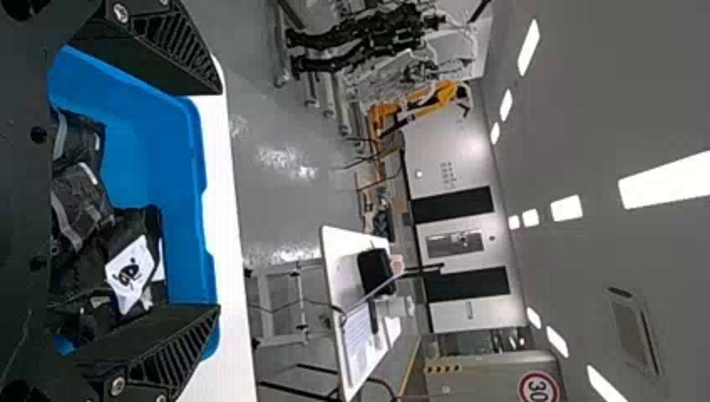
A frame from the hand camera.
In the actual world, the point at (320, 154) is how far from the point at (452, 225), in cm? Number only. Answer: 510
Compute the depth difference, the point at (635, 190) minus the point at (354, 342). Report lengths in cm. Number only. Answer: 177
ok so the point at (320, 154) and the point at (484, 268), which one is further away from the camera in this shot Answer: point at (484, 268)
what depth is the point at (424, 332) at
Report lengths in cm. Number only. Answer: 818
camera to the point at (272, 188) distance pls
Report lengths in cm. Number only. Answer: 253
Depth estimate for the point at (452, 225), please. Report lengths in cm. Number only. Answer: 799
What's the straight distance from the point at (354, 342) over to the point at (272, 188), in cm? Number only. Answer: 148
